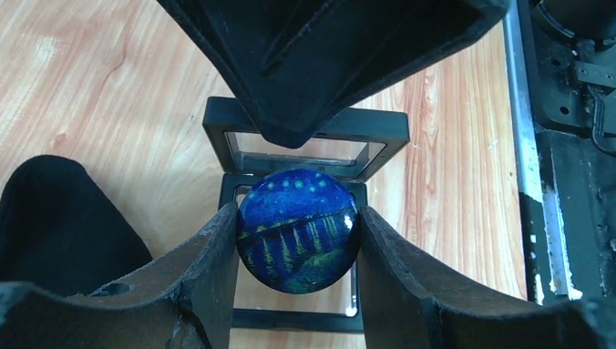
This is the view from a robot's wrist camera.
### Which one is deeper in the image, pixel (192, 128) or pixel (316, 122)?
pixel (192, 128)

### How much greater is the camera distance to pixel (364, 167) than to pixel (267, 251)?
1.8 inches

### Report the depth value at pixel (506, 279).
8.3 inches

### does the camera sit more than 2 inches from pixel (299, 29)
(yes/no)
yes

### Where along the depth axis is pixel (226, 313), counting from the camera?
4.4 inches

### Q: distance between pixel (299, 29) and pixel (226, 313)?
3.1 inches

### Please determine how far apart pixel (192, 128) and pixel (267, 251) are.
4.7 inches

